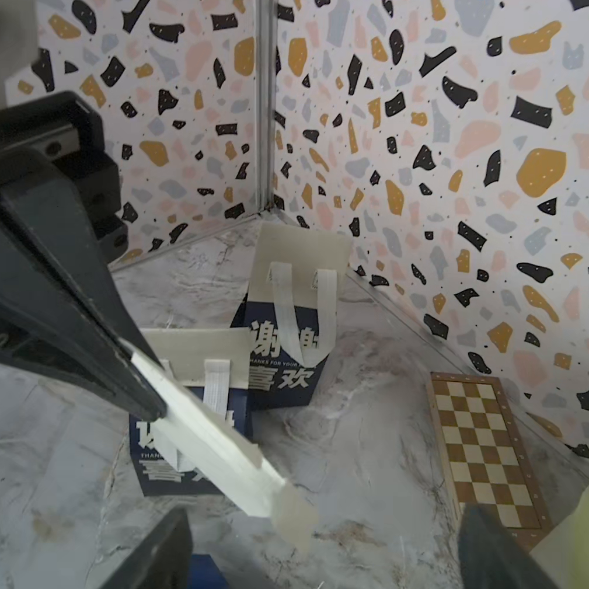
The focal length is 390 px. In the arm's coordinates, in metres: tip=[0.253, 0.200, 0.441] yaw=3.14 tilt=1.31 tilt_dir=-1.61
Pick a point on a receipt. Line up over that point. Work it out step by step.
Receipt: at (220, 446)
Where the gripper would land: below the image
Gap right in the image ≈ -0.032 m
Gap up in the image ≈ 0.025 m
Image right, in the arm's axes = (cos(yaw), sin(yaw)) = (cos(3.14), sin(3.14)) = (-1.000, 0.002)
Image up, in the arm's axes = (-sin(yaw), cos(yaw)) = (-0.002, -1.000)
Move = gap right · image right + gap up · image up = -0.032 · (-1.000, 0.002) + 0.025 · (-0.002, -1.000) = (0.032, -0.025) m
New position = tip + move = (0.253, 0.200) + (0.032, -0.025) = (0.285, 0.175) m
Distance to move = √(0.032² + (-0.025)²) = 0.041 m
Lined up before the move (within 0.02 m)? 0.041 ≥ 0.02, so no
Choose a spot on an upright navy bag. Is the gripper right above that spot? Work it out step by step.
Upright navy bag: at (291, 342)
Where the gripper would land: below the image
Gap right in the image ≈ -0.011 m
Gap up in the image ≈ 0.312 m
Image right, in the arm's axes = (cos(yaw), sin(yaw)) = (cos(3.14), sin(3.14)) = (-1.000, 0.002)
Image up, in the arm's axes = (-sin(yaw), cos(yaw)) = (-0.002, -1.000)
Move = gap right · image right + gap up · image up = -0.011 · (-1.000, 0.002) + 0.312 · (-0.002, -1.000) = (0.010, -0.312) m
New position = tip + move = (0.253, 0.200) + (0.010, -0.312) = (0.263, -0.112) m
Distance to move = √(0.010² + (-0.312)²) = 0.312 m
Lined up (within 0.02 m)? 0.312 ≥ 0.02, so no
